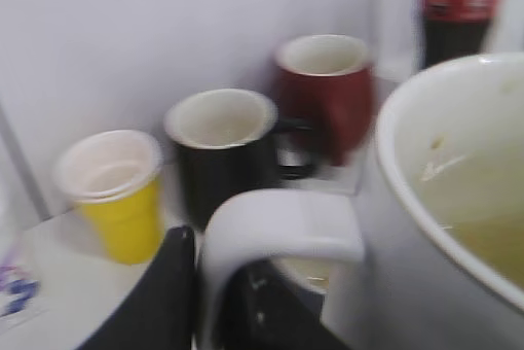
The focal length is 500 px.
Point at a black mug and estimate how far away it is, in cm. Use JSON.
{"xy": [221, 130], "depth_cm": 41.3}
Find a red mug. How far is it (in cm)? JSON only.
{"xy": [324, 81], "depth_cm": 41.5}
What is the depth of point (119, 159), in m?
0.396
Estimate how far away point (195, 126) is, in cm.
40.9
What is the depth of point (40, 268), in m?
0.403
